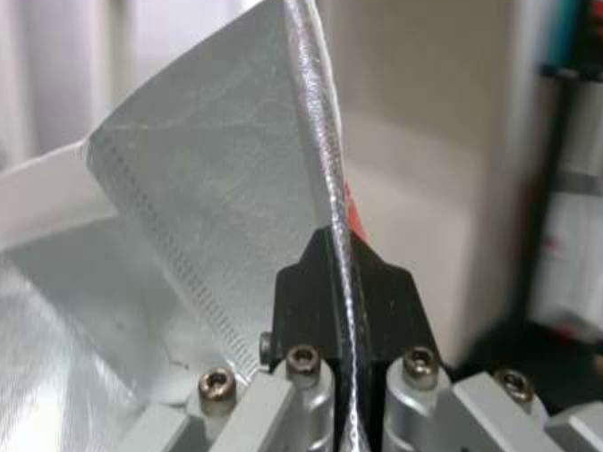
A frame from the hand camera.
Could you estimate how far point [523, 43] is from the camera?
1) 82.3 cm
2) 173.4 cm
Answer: 1
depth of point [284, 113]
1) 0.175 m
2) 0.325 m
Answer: 1
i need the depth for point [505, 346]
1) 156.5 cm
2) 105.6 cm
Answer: 2
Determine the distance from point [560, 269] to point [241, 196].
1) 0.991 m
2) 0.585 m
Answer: 1
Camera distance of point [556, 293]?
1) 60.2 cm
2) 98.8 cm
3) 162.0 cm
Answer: 2
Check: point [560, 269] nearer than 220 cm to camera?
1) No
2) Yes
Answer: 2
